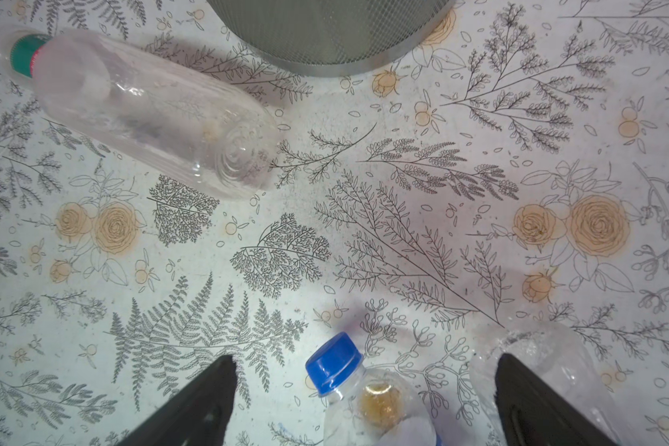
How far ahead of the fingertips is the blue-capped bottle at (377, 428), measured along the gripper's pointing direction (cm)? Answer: About 1.9 cm, forward only.
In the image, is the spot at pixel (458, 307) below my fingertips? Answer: No.
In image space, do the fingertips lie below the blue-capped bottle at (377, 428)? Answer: No.
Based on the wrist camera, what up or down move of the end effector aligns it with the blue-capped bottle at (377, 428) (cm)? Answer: Moving 6.8 cm down aligns it.
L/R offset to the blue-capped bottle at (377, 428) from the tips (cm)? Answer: 0.5 cm to the right, more or less.
